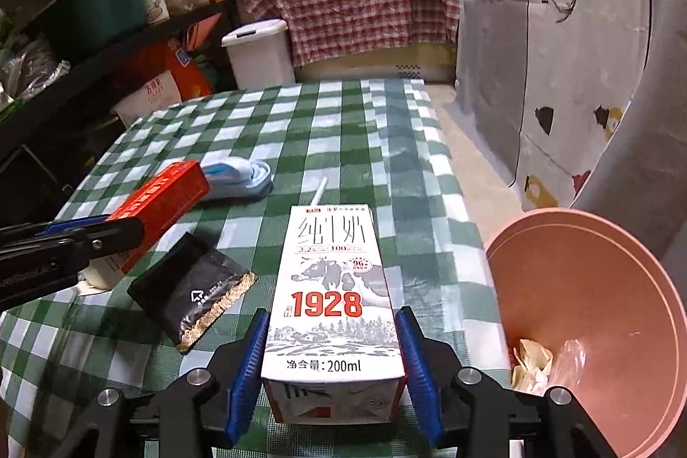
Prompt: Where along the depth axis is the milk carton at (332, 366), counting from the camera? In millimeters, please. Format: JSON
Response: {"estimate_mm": 93}

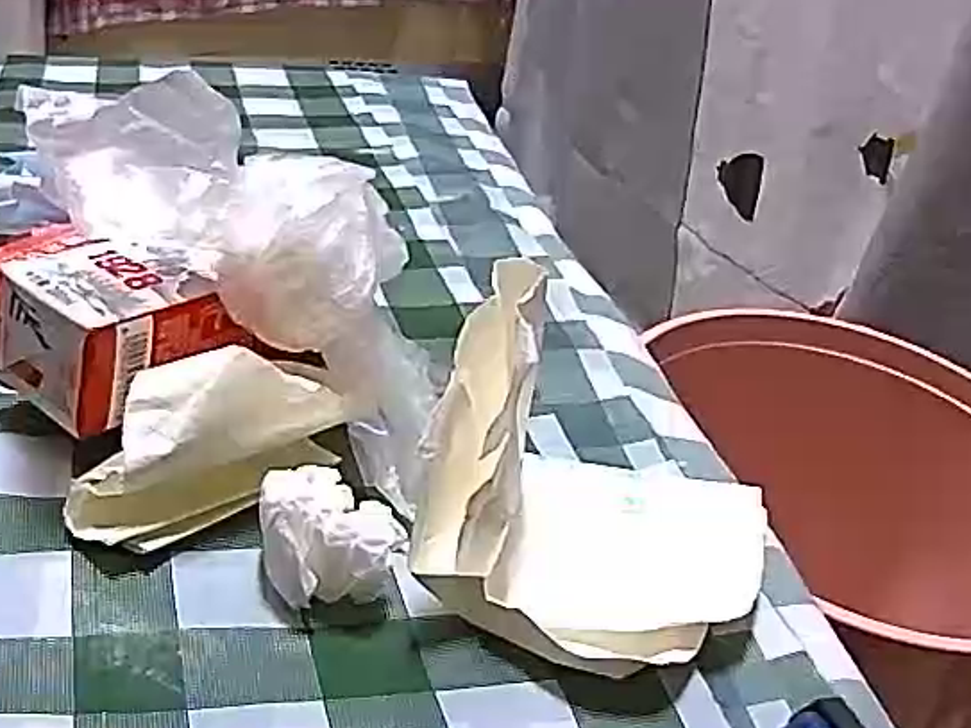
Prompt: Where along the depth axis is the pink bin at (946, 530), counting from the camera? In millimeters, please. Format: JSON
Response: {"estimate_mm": 521}

